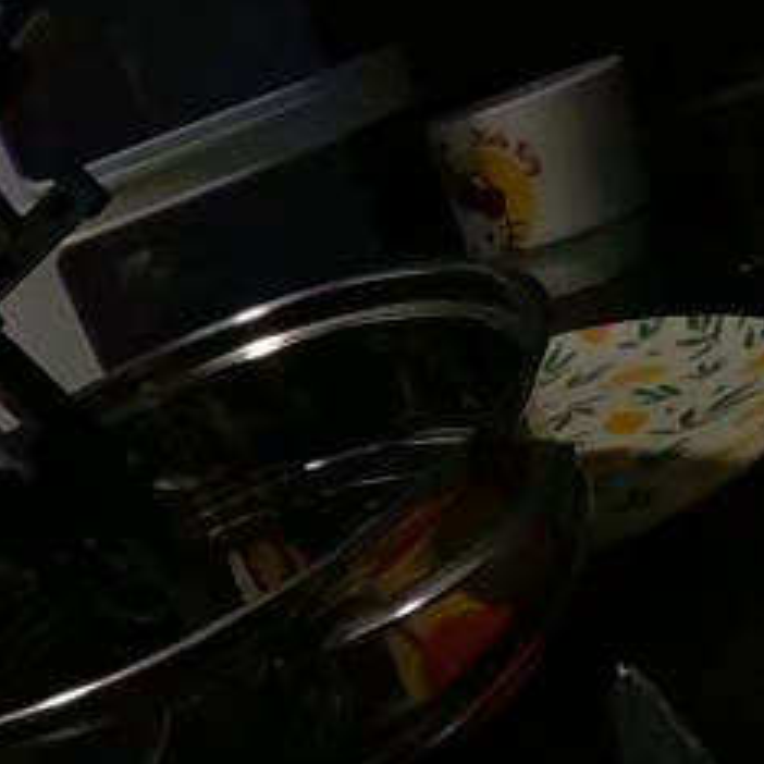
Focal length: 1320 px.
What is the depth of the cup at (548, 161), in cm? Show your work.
Physical size ~ 7.7 cm
Edges: (448, 195), (633, 133)
Size in the image = sqrt((633 - 448)**2 + (195 - 133)**2) = 195 px
Distance from the camera = focal length * physical size / size in the image = 1320 * 7.7 / 195 = 52.1 cm
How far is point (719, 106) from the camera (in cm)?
53.3
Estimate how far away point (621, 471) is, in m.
0.342
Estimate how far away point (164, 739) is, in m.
0.092
